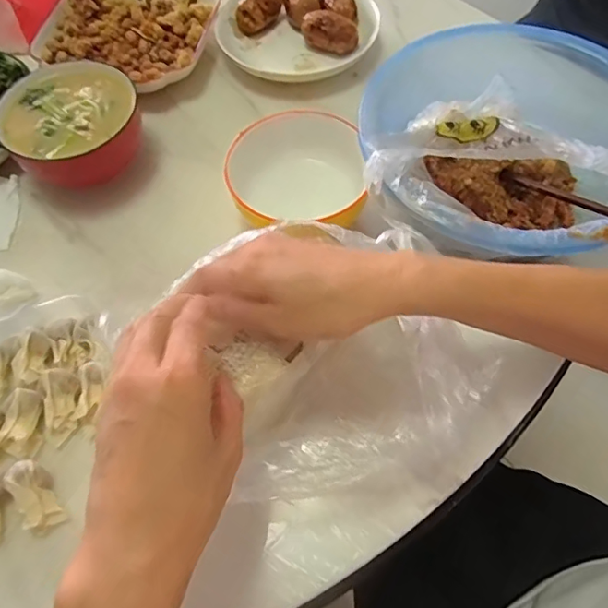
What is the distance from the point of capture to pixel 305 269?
291mm

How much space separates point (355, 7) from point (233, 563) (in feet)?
1.85

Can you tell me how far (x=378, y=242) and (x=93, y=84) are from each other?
0.32m

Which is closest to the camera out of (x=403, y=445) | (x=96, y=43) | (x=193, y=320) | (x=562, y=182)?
(x=193, y=320)

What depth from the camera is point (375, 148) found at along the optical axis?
1.314 ft

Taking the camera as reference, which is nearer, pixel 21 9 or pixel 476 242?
pixel 476 242

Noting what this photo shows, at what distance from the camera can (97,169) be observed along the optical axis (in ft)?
1.61

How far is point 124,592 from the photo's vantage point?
0.686ft

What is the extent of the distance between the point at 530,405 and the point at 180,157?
15.45 inches

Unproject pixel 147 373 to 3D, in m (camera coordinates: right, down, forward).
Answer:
(-0.075, 0.033, 0.242)

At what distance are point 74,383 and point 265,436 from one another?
154mm

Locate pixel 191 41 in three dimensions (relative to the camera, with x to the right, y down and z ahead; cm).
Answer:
(-12.3, -28.7, 55.8)

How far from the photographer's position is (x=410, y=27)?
2.024 ft

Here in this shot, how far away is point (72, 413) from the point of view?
1.219 ft

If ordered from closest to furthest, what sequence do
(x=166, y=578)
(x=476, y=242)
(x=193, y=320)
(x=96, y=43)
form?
(x=166, y=578) → (x=193, y=320) → (x=476, y=242) → (x=96, y=43)

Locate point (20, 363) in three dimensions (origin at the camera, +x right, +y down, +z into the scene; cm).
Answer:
(-21.7, 4.6, 38.5)

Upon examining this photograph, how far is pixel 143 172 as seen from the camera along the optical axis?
509mm

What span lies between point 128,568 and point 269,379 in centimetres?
13.8

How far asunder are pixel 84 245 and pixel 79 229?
0.065 ft

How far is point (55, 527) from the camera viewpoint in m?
0.34

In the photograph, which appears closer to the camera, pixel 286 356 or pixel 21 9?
pixel 286 356

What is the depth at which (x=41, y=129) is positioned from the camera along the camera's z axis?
0.45 metres

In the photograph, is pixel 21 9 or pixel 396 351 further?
pixel 21 9
